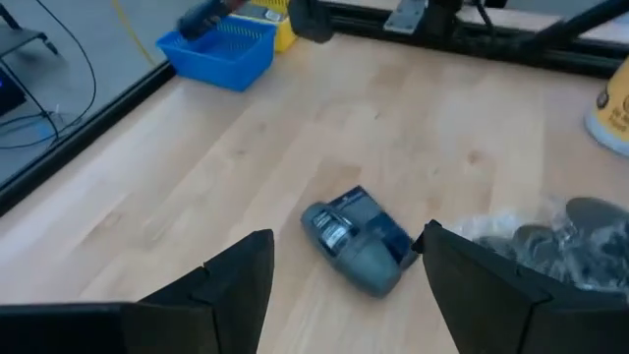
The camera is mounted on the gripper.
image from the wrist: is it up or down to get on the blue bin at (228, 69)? Go up.
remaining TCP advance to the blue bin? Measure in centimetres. Looks like 36.8 centimeters.
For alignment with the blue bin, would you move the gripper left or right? For the blue bin, it's left.
